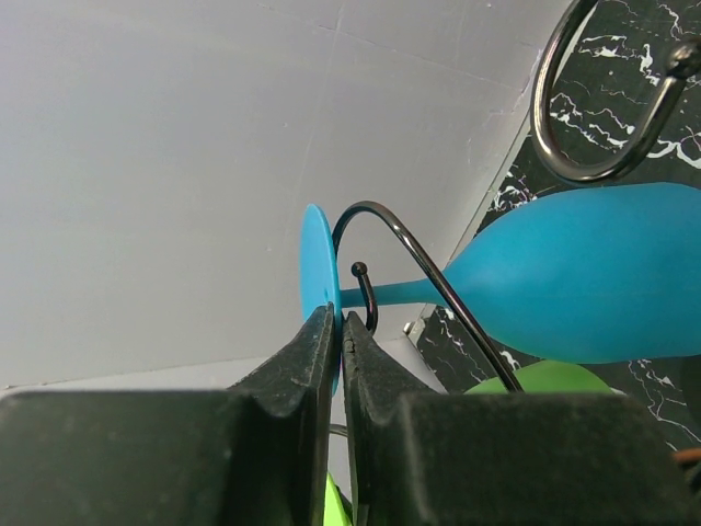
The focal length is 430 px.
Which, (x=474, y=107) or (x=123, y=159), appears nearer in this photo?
(x=123, y=159)

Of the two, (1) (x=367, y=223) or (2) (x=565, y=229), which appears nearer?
(2) (x=565, y=229)

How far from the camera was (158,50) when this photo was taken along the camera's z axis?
33.7cm

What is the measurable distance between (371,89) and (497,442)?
0.430m

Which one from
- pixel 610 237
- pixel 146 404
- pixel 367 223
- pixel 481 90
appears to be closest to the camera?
pixel 146 404

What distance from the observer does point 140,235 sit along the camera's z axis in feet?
1.392

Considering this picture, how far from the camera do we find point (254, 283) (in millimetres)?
516

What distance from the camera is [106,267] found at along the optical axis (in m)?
0.430

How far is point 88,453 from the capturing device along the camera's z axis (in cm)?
3.1

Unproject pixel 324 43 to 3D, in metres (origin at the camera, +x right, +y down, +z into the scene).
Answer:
(-0.016, -0.197, 0.378)

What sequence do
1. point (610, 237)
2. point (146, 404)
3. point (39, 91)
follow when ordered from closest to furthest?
point (146, 404)
point (610, 237)
point (39, 91)

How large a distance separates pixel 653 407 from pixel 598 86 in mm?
297

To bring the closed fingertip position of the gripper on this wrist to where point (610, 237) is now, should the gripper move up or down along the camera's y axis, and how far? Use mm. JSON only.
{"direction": "up", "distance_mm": 29}

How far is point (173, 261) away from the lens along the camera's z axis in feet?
1.496

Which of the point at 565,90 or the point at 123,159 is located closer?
the point at 123,159

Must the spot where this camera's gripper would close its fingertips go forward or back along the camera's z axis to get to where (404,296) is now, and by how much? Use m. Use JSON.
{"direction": "forward", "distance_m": 0.020}

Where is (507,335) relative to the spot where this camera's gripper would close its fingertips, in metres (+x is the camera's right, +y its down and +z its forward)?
(0.068, 0.009, 0.022)

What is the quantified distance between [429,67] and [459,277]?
12.74 inches

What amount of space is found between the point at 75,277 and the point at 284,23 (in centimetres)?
31.2

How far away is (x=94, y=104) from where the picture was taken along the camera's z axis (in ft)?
1.125

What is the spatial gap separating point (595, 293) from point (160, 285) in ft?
1.402

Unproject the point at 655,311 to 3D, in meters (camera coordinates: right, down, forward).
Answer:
(0.112, 0.016, 0.152)

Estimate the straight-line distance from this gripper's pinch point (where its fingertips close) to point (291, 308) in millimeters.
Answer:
422

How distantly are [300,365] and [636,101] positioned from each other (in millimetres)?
424

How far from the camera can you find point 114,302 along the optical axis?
456mm

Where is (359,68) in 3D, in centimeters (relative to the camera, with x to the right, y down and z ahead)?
(1.6, -18.5, 40.2)

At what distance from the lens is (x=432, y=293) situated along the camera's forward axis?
0.171m
